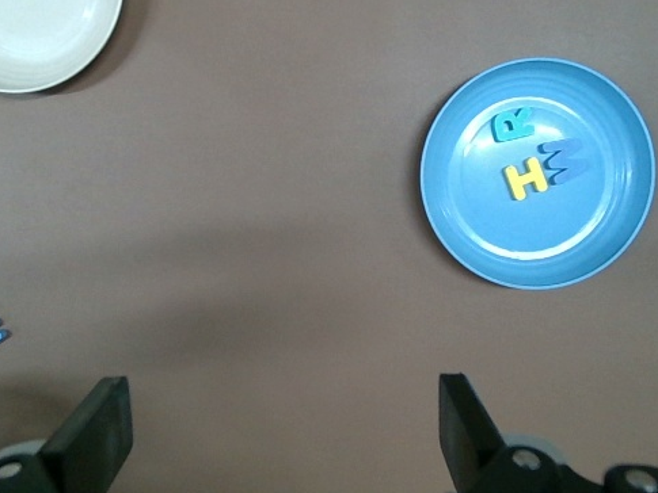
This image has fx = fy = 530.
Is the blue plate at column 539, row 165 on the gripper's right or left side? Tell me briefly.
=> Hmm, right.
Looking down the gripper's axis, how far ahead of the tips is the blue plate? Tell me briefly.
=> Approximately 0.302m.
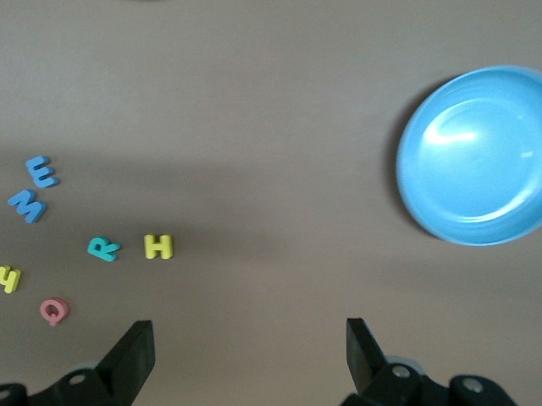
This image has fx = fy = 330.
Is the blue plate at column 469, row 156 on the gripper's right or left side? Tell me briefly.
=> Hmm, right.
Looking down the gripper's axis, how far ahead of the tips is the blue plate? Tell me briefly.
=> Approximately 0.225m.
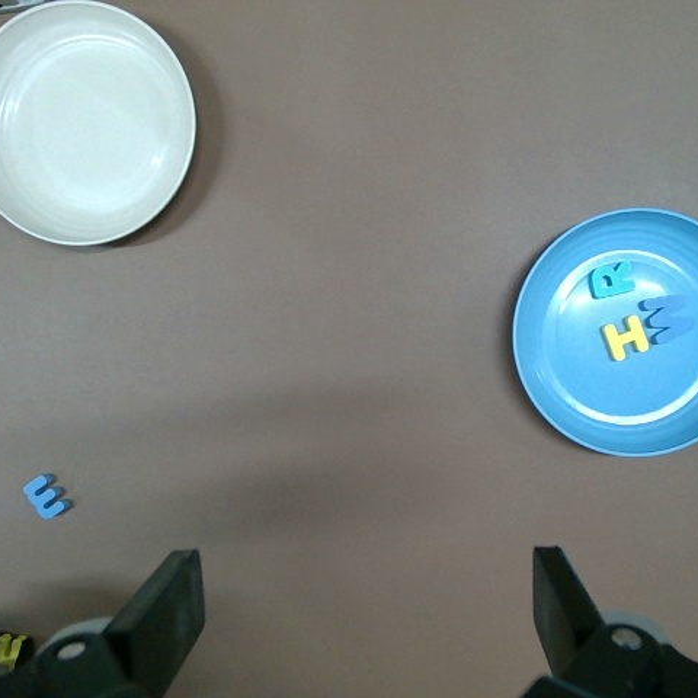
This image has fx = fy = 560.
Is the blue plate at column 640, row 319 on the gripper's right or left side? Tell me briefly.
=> Hmm, right.
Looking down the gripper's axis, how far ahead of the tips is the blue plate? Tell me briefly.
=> Approximately 0.306m.
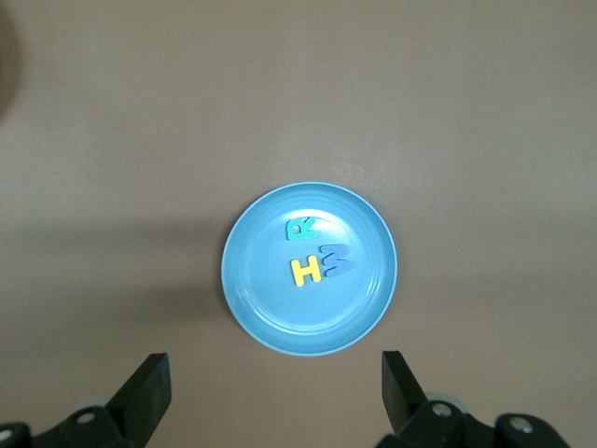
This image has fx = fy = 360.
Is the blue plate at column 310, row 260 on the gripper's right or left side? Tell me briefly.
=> Hmm, right.
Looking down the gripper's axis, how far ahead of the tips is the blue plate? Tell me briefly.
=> Approximately 0.255m.
